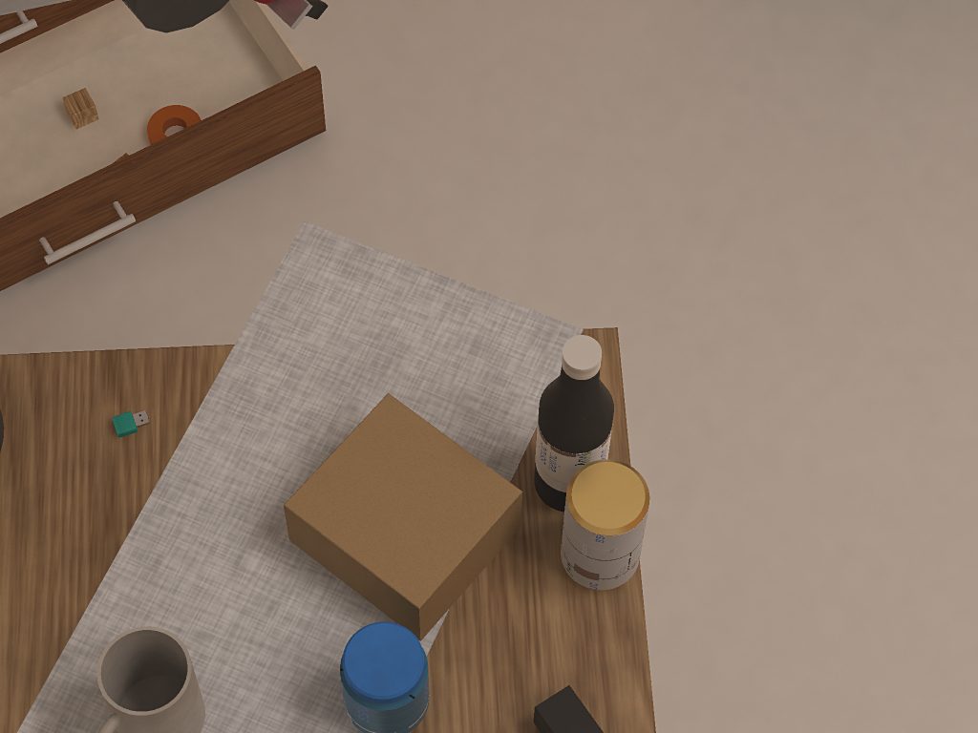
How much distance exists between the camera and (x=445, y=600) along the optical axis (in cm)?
183.4

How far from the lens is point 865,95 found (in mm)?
2988

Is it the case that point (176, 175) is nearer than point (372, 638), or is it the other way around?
point (372, 638)

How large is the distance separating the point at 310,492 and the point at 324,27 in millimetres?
1329

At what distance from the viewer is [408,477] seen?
1834 mm

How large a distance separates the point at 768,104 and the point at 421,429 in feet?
4.157

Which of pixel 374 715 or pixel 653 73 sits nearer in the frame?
pixel 374 715

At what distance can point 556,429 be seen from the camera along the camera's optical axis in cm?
178.0

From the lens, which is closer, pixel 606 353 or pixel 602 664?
pixel 602 664

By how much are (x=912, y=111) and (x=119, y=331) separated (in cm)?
107.5

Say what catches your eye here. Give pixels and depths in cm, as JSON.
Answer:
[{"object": "can", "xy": [604, 524], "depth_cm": 176.5}, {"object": "bottle", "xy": [572, 421], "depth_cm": 176.7}]

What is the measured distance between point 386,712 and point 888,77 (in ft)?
5.063

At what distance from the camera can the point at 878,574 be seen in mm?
2669

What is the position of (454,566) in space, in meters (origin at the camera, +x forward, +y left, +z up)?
(1.799, 0.028, -0.160)

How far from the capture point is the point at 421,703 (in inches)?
69.86

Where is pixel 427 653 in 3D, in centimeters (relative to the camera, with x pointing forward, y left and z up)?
(184.2, 5.0, -23.5)

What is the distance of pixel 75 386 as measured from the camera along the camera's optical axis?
6.409 ft

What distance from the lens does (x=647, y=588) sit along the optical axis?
265.7 centimetres
